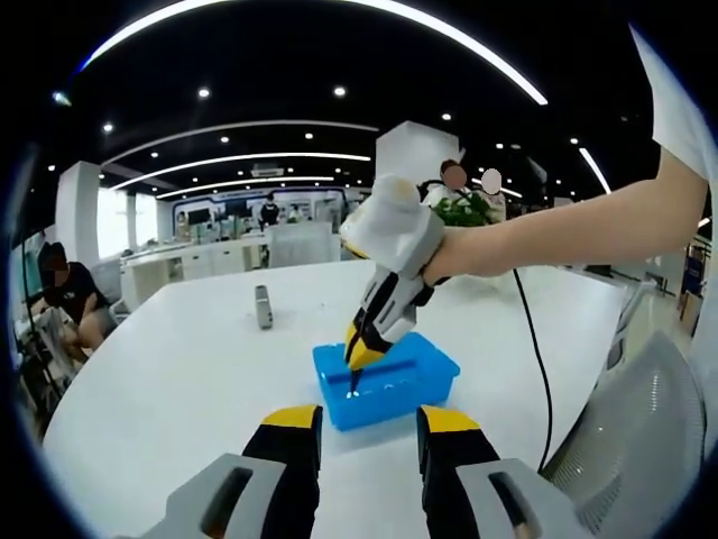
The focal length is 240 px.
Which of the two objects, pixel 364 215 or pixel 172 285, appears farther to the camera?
pixel 172 285

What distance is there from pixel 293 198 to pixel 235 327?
15.504 ft

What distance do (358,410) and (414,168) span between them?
3129 millimetres

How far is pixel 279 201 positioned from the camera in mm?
4482

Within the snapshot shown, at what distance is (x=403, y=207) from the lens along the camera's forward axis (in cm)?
17.0

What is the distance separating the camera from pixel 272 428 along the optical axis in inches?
2.99

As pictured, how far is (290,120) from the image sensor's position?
2.767m

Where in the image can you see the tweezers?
(355, 382)

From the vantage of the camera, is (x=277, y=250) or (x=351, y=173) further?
(x=351, y=173)

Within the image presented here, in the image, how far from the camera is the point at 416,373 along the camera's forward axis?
1.141 feet

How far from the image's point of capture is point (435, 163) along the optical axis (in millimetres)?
2849

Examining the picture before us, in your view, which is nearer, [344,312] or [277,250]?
[344,312]

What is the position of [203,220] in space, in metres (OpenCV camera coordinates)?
(-3.485, -1.449, 3.833)

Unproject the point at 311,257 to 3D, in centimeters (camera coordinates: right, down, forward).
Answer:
(-46.0, -24.9, 173.6)

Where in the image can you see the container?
[387,382]

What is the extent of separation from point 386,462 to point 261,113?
3.810 meters

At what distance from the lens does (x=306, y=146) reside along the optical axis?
3.953m

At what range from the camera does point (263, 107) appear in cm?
223.2

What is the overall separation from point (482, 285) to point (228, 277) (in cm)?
106.1
